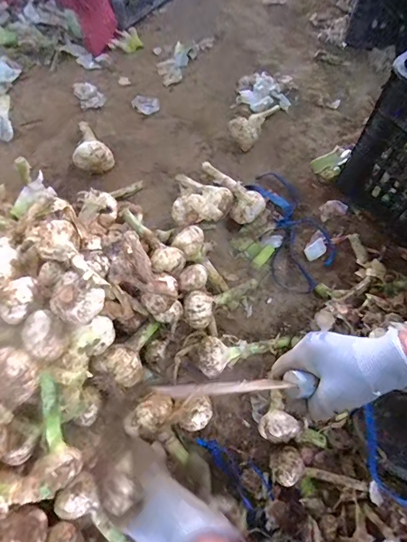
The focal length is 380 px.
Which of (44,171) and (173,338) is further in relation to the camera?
(44,171)

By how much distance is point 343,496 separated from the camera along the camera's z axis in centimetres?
43.8

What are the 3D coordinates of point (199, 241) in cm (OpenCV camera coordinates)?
(-0.5, -4.2, 53.8)

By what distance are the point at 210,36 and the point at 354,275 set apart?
55.7 cm

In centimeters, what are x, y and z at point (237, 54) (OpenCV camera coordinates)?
(6.7, -42.6, 74.6)

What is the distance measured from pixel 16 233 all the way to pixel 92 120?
0.301 meters

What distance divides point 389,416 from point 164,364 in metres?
0.282

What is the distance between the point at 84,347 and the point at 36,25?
0.682 metres

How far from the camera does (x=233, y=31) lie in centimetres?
77.0

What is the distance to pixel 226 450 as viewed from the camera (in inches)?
18.73

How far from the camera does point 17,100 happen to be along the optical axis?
2.264ft

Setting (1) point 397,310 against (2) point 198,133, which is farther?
(2) point 198,133

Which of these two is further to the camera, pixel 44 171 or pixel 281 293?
pixel 44 171

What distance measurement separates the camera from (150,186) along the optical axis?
0.626 metres

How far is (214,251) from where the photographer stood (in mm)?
577

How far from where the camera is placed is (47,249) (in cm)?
42.6

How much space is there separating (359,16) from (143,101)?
0.435 meters

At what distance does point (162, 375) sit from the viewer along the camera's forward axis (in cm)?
51.3

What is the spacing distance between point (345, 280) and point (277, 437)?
0.834ft

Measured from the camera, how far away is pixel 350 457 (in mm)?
466

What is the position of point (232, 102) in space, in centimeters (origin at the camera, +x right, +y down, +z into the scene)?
(5.2, -30.7, 69.2)

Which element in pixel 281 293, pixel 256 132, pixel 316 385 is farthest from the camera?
pixel 256 132

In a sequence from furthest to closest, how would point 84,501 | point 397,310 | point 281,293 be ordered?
1. point 281,293
2. point 397,310
3. point 84,501
